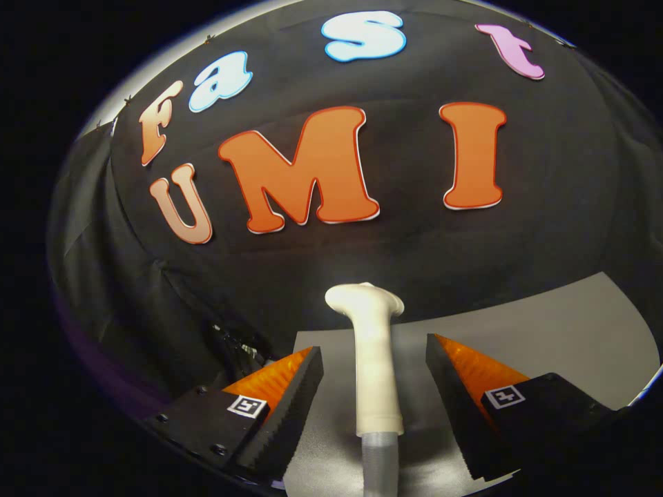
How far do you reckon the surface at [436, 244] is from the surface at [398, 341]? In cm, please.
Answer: 38.9 centimetres
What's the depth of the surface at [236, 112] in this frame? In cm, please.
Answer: 42.0 centimetres
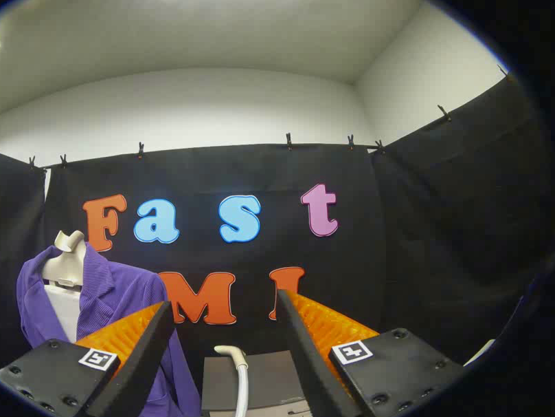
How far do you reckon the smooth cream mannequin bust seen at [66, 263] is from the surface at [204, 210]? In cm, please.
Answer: 71.7 centimetres
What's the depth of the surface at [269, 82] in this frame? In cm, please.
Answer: 175.1 centimetres
